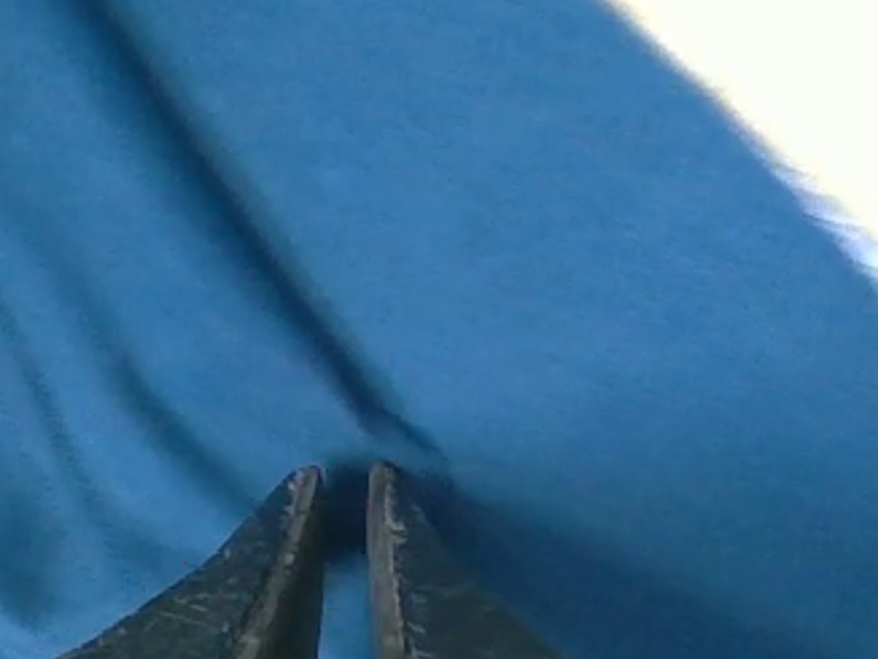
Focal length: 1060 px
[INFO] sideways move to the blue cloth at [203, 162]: 0.021 m left.
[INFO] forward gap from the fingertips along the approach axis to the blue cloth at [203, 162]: 0.041 m.
